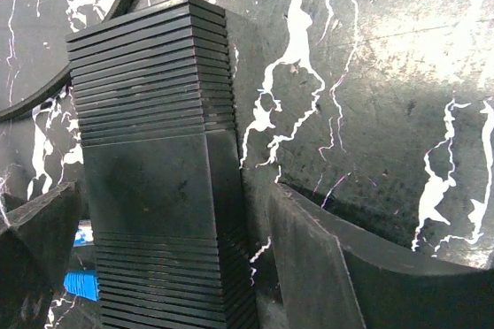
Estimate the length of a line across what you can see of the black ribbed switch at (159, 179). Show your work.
Actual span ≈ 6.8 cm
Endpoints: (86, 188), (239, 171)
Span in the image = √((239 - 86)² + (188 - 171)²) = 154 px
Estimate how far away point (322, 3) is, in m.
0.14
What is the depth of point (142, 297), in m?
0.16
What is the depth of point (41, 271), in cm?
11.1
